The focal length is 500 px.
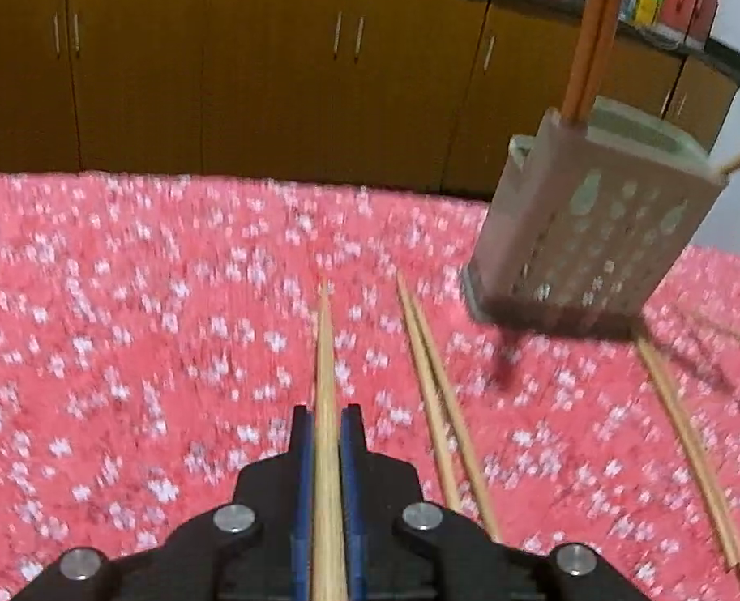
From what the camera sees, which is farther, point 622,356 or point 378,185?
point 378,185

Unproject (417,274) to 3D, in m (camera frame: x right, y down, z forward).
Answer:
(0.032, -0.017, 0.337)

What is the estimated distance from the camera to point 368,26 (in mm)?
1176

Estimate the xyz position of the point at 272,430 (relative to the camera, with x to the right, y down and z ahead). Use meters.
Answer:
(-0.046, 0.062, 0.229)

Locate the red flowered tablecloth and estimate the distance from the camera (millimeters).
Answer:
(5, 387), 206 millimeters

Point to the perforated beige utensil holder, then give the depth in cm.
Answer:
(596, 225), 26.2 cm

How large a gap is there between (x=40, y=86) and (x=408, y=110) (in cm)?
106.6

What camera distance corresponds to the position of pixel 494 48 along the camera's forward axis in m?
1.269

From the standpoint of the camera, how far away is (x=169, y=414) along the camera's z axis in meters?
0.223

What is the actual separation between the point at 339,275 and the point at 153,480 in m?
0.176

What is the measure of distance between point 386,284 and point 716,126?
197.4 cm

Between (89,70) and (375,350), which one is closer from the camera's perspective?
(375,350)

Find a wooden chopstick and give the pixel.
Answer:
(327, 387)

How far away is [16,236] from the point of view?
0.287 m

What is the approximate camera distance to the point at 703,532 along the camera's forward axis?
222 millimetres

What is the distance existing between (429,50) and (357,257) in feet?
3.743

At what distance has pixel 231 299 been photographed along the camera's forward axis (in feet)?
0.944

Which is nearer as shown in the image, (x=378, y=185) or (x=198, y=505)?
(x=198, y=505)

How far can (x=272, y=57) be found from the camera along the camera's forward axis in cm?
119.1

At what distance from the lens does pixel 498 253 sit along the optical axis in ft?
0.953
